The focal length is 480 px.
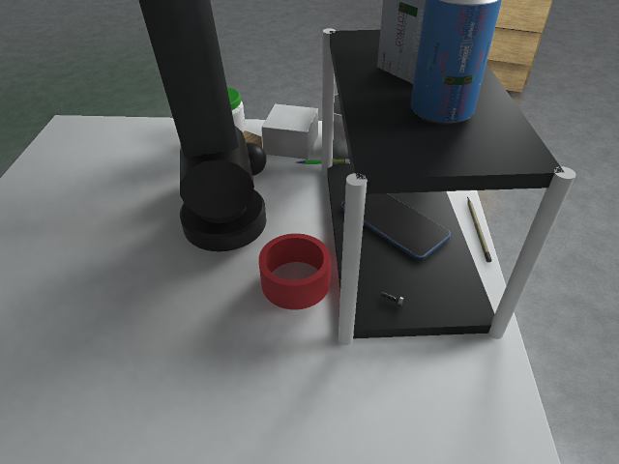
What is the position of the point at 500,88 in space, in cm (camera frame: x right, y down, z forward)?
(21.6, -16.2, 54.7)

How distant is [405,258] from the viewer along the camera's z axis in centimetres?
66.8

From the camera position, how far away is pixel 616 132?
2.085m

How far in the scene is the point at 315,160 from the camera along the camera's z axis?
85.7cm

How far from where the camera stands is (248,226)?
0.694 metres

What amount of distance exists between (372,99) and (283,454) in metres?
0.387

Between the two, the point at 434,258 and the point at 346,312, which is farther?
the point at 434,258

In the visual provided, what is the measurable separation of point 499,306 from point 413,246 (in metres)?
0.152

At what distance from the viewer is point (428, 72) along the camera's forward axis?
18.19 inches

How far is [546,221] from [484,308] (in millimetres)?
179

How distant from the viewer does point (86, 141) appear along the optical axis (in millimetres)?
924

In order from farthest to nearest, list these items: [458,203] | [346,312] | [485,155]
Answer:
[458,203]
[346,312]
[485,155]

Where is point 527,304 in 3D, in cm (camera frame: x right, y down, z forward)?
(63.9, 21.1, 141.8)

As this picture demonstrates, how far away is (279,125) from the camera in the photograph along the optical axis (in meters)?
0.851

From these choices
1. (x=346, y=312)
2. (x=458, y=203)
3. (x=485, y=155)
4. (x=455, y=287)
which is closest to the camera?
(x=485, y=155)

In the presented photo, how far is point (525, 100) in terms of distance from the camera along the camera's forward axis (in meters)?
2.304

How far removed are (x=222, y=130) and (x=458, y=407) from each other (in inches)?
16.75

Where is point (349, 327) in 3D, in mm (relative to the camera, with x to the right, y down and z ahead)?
(47, 111, 562)

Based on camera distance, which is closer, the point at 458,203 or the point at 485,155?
the point at 485,155

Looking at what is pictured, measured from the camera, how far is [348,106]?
0.520 meters

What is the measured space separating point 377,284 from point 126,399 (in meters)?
0.330

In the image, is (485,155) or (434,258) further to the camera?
(434,258)

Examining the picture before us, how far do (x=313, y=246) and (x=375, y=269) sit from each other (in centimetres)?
8.9
